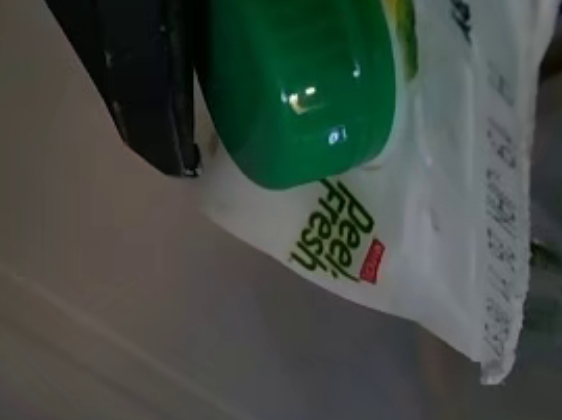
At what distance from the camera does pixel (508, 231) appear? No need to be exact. 0.07 m.
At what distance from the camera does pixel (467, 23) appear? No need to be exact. 0.07 m.
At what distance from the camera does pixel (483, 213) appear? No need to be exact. 0.08 m.
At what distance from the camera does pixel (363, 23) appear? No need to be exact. 0.07 m.
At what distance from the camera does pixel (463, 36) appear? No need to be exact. 0.07 m.
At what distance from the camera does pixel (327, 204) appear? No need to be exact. 0.10 m.
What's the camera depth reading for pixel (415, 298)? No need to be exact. 0.09 m.
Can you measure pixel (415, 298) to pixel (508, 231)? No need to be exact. 0.02 m.
